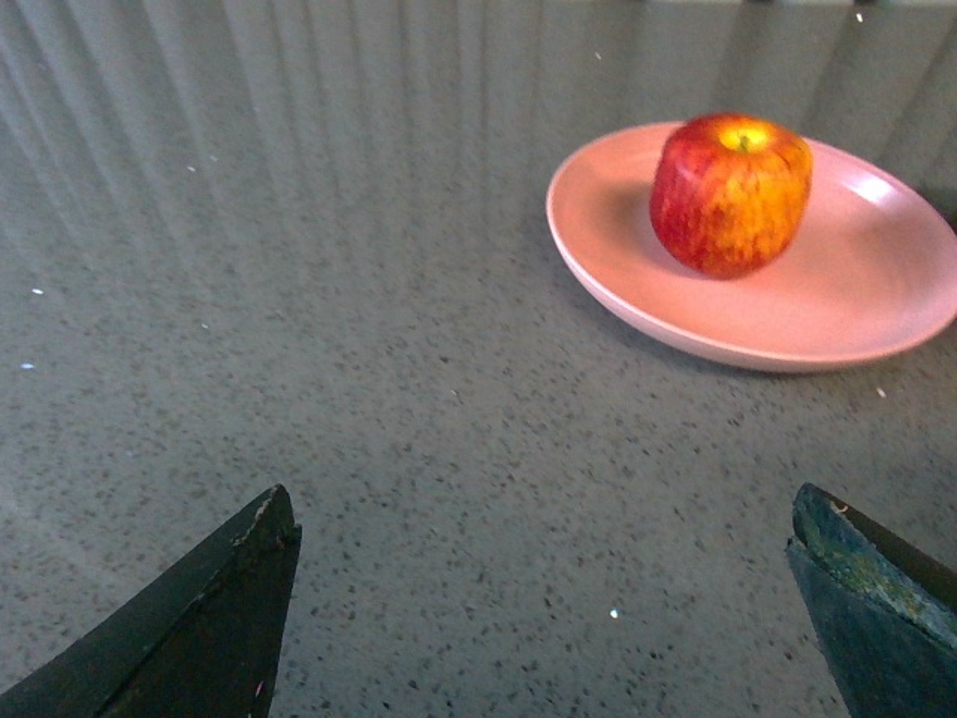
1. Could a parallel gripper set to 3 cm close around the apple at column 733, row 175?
No.
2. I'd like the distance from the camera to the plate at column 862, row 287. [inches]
Estimated at 11.5 in.
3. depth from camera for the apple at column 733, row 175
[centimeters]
The apple at column 733, row 175 sits about 25.1 cm away.
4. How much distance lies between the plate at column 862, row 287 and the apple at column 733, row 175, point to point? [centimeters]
Around 10.1 cm.
